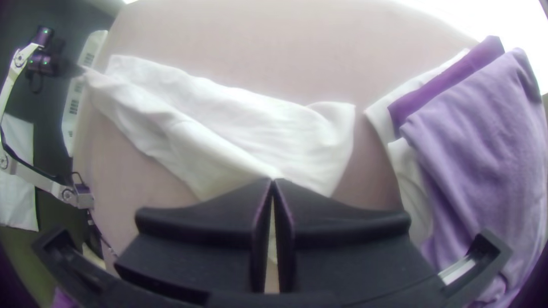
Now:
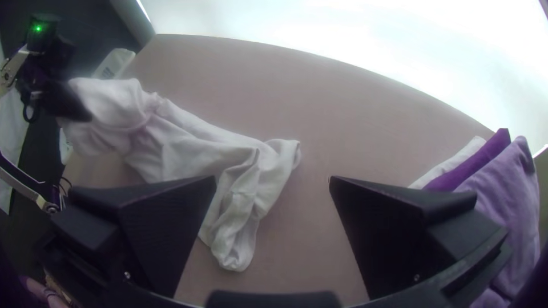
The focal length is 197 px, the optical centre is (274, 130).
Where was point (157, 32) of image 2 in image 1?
[126, 2]
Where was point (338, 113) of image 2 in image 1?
[288, 29]
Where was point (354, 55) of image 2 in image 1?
out of view
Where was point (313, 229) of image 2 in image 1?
hidden
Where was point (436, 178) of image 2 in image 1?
[410, 92]
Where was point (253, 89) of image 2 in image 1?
[203, 26]
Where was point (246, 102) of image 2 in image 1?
[198, 40]
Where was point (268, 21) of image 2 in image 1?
out of view
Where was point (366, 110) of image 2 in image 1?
[319, 21]
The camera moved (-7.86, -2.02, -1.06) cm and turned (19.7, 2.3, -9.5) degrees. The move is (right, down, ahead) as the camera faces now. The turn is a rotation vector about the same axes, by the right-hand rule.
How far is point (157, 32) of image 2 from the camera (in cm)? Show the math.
Same point in image 1: (126, 2)
Lens distortion: too large to triangulate
Depth by eye ≈ 89.8 cm
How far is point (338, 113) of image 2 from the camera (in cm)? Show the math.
Same point in image 1: (288, 29)
Lens distortion: too large to triangulate
Depth by eye ≈ 30.4 cm
